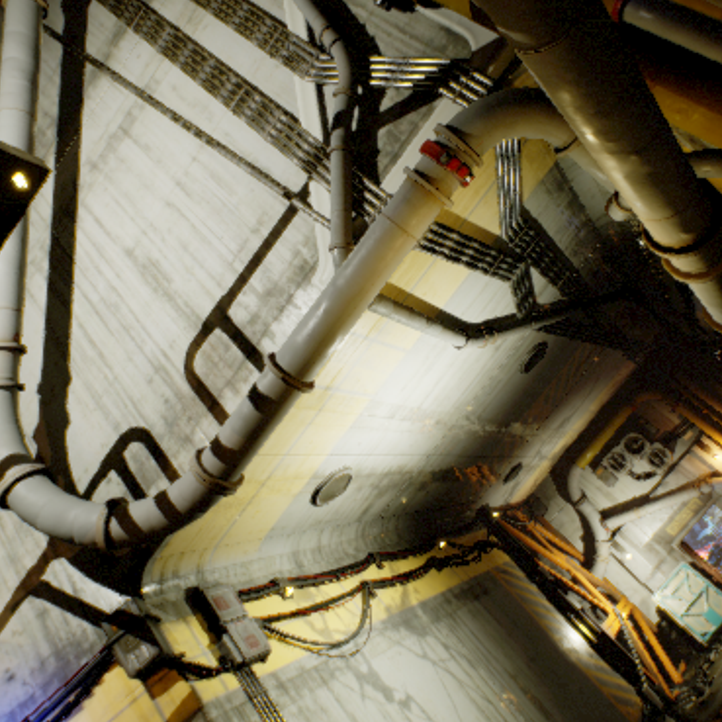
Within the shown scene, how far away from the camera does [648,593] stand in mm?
21235

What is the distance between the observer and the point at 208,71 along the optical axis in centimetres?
884

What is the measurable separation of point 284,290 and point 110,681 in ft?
16.5

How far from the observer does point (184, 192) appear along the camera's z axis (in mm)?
8929

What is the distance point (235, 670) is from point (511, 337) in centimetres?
717

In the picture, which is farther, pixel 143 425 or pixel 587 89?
pixel 143 425

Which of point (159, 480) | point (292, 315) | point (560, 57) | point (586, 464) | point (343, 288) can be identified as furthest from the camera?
point (586, 464)

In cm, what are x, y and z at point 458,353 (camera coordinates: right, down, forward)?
(171, -16, 1070)

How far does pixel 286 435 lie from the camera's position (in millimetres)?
8662

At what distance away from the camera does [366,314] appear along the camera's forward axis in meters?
7.98

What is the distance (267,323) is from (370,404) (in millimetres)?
2569

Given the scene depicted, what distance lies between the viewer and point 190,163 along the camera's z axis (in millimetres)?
8961

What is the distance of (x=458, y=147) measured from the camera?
6155 millimetres

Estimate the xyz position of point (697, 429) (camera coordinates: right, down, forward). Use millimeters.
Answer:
(11619, 2315, 20994)

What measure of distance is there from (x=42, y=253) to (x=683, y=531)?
68.2 ft

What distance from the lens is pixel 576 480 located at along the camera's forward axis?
22317 mm

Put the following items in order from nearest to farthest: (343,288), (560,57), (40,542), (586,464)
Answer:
(560,57), (343,288), (40,542), (586,464)

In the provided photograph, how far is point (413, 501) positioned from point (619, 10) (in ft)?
37.5

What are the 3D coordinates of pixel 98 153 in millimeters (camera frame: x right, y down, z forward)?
(-4150, -3340, 10088)

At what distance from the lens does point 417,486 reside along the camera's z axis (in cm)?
1389

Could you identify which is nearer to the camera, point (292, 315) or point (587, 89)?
point (587, 89)

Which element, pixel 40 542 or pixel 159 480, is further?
pixel 40 542

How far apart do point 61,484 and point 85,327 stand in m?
2.25
